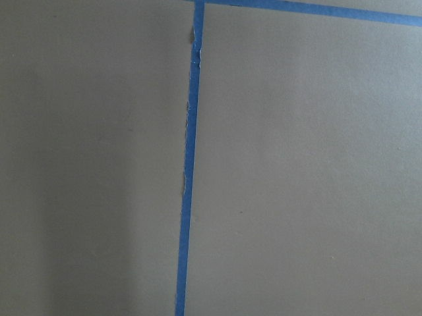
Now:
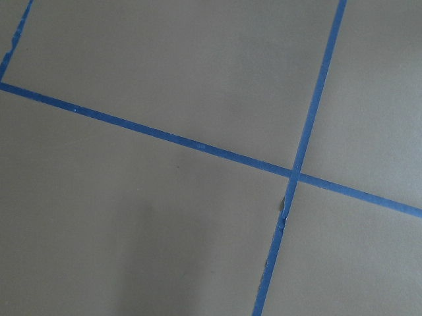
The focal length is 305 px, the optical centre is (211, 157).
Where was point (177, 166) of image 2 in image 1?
[53, 15]
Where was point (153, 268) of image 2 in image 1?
[61, 141]
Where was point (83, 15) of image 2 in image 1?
out of view
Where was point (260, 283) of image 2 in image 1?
[186, 129]
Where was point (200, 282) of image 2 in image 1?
[119, 143]
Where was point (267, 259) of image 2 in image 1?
[188, 101]
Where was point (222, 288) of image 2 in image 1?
[146, 144]
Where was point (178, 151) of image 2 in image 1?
out of view
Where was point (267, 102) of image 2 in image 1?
out of view
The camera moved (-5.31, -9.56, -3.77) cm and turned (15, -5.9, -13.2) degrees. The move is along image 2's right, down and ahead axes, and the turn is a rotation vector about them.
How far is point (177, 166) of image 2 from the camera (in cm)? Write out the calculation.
Same point in image 1: (53, 15)
Lens distortion: small
With the camera's turn undone = (53, 15) rotated by (-15, 5.9, 13.2) degrees = (126, 82)
Shift in y = 82 - 166 = -84 px
Pixels from centre = 82 - 157 = -75 px
Depth = (focal length * move down - pixels from centre * move ahead) / shift = (305 * (-9.56) - (-75) * (-3.77)) / (-84) = (-2915.8 - 282.75) / (-84) = -3198.55 / (-84) = 38.1 cm
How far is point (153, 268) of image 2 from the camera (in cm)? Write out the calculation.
Same point in image 1: (61, 141)
Lens distortion: small
With the camera's turn undone = (61, 141) rotated by (-15, 5.9, 13.2) degrees = (96, 191)
Shift in y = 191 - 268 = -77 px
Pixels from centre = 191 - 157 = 34 px
Depth = (focal length * move down - pixels from centre * move ahead) / shift = (305 * (-9.56) - 34 * (-3.77)) / (-77) = (-2915.8 - (-128.18)) / (-77) = -2787.62 / (-77) = 36.2 cm
